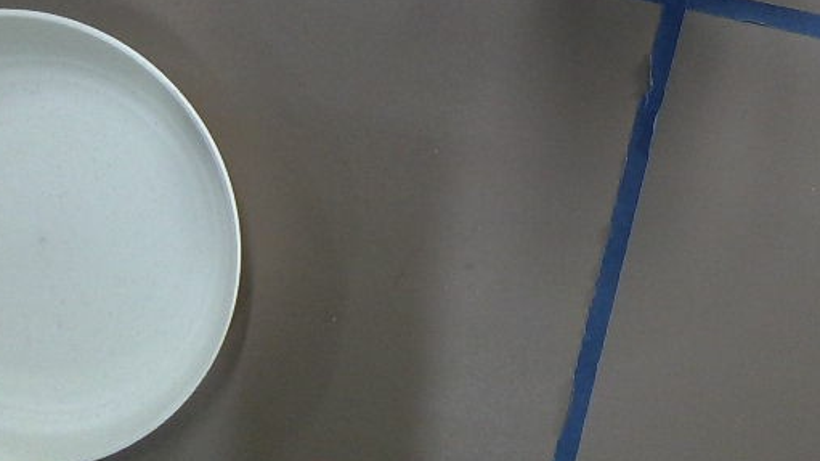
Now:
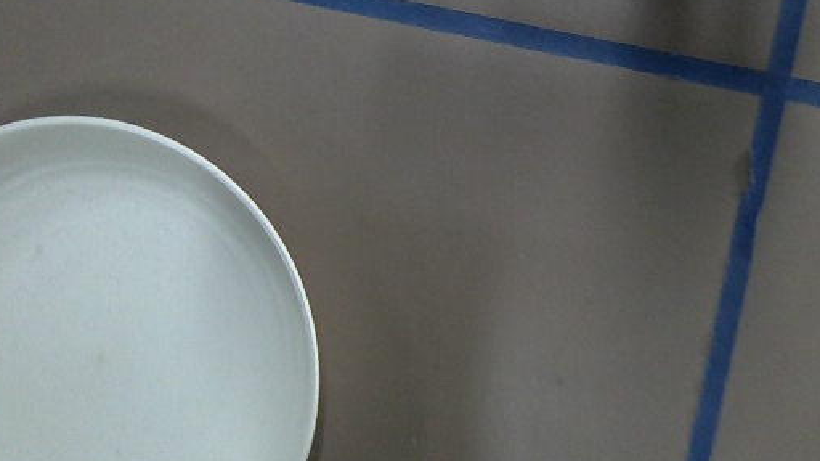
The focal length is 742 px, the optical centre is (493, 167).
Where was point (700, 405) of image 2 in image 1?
[598, 291]
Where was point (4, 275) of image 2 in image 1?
out of view
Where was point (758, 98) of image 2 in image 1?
[659, 6]
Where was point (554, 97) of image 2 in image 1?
[469, 2]
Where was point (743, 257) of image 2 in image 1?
[641, 155]
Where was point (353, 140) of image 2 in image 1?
[280, 40]
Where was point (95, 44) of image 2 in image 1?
out of view
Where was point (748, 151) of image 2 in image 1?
[649, 56]
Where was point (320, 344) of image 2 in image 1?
[249, 231]
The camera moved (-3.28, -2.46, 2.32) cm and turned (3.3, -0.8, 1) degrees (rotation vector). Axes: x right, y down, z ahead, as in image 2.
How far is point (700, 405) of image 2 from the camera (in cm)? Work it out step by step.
In image 1: (598, 291)
Lens distortion: small
Corrected for the turn = (598, 291) rotated by (-3.3, 0.8, -1) degrees = (612, 334)
Shift in x = 612 − 700 = -88 px
Pixels from centre = 612 − 493 = 119 px
Depth = (focal length × move right − pixels from centre × move ahead) / shift = (742 × (-3.28) − 119 × 2.32) / (-88) = (-2433.76 − 276.08) / (-88) = -2709.84 / (-88) = 30.8 cm
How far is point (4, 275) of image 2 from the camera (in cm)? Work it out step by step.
In image 1: out of view, so can't triangulate
Estimated depth ≈ 31.9 cm
